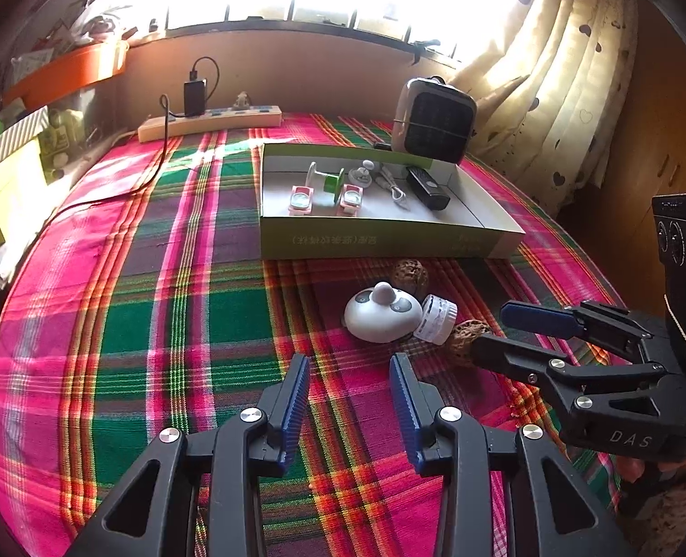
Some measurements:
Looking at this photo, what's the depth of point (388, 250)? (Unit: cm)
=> 20.4
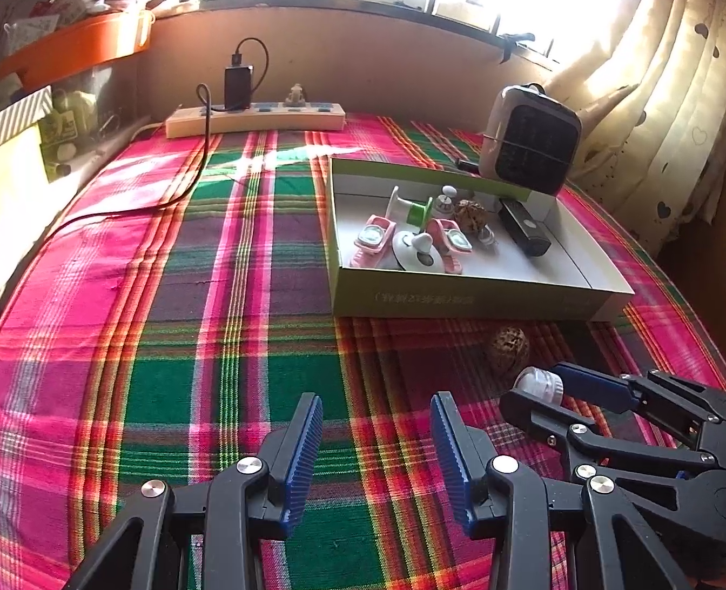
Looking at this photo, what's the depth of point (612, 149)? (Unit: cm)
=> 52.0
